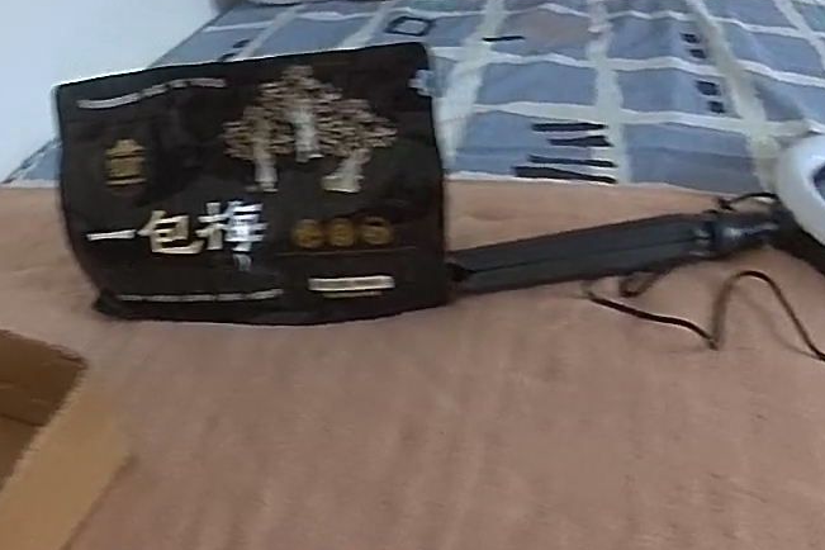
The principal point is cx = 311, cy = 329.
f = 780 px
how far is the black printed snack pouch from the camera along each axis (x right, y up, z backward)? give three numbers in centimeters.
(-3.0, 9.8, -44.7)
